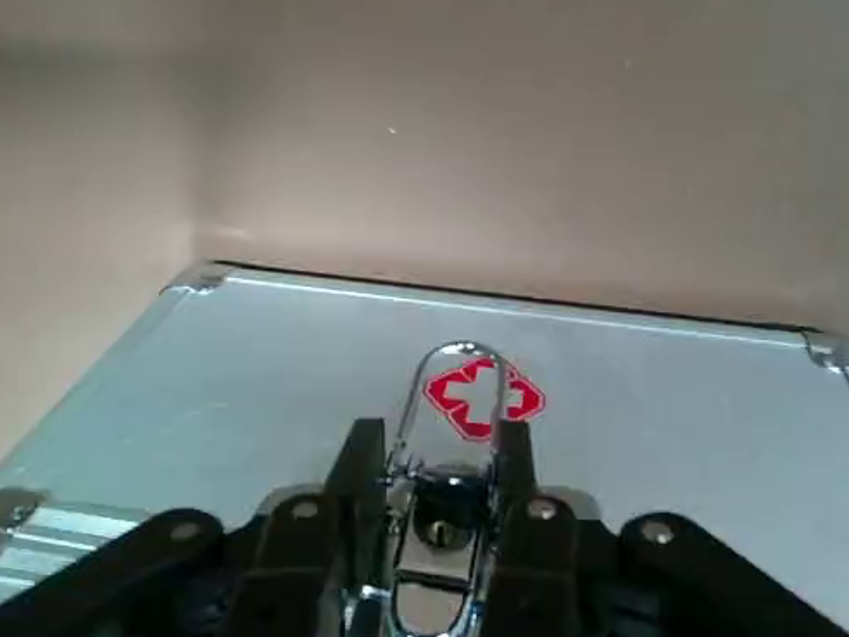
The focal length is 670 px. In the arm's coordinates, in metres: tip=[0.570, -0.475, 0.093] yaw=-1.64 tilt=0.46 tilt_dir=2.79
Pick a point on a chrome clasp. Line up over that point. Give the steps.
Chrome clasp: pixel (435, 594)
Spot straight below the gripper: (443, 456)
Gap right in the image ~ 0.003 m
Gap up in the image ~ -0.006 m
Image right, in the arm's axes = (cos(yaw), sin(yaw)) = (cos(-1.64), sin(-1.64)) = (-0.069, -0.998)
Image up, in the arm's axes = (-sin(yaw), cos(yaw)) = (0.998, -0.069)
Move = gap right * image right + gap up * image up = 0.003 * (-0.069, -0.998) + (-0.006) * (0.998, -0.069) = (-0.006, -0.003) m
New position = tip + move = (0.570, -0.475) + (-0.006, -0.003) = (0.564, -0.478) m
Distance to move = sqrt((-0.006)**2 + (-0.003)**2) = 0.007 m
Lined up before the move (within 0.02 m)? 0.007 < 0.02, so yes
